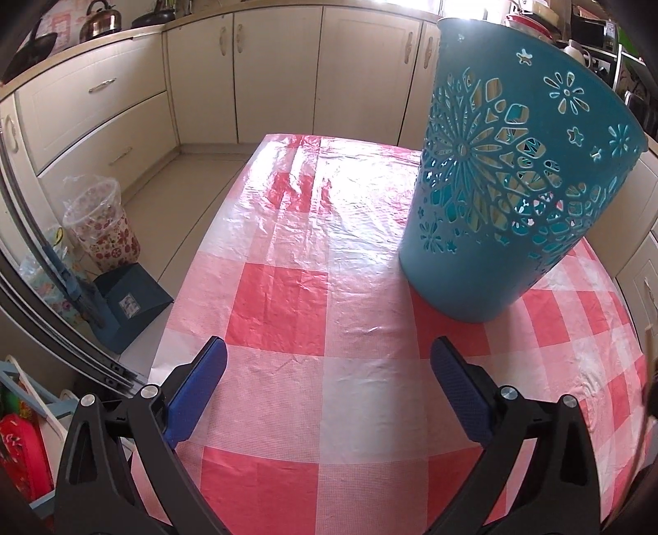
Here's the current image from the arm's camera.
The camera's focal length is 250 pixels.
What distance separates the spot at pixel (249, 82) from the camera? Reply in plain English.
The distance between the lens and the spot at pixel (249, 82) is 0.831 meters.
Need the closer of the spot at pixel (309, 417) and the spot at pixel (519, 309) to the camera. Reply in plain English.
In this photo, of the spot at pixel (309, 417) and the spot at pixel (519, 309), the one closer to the camera is the spot at pixel (309, 417).
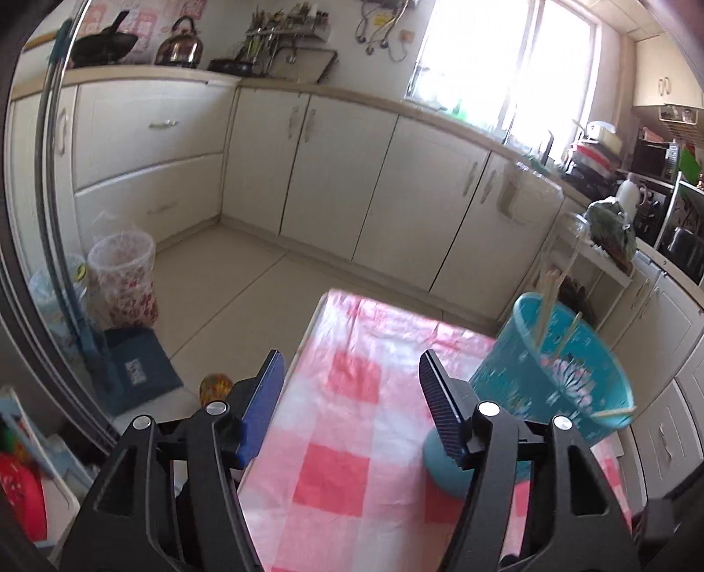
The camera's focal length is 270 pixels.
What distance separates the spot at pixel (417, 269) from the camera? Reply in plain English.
The distance between the lens and the spot at pixel (417, 269) is 1.148 meters.
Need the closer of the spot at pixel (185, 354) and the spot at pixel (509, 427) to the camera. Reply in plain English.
In this photo, of the spot at pixel (185, 354) and the spot at pixel (509, 427), the one closer to the camera is the spot at pixel (509, 427).
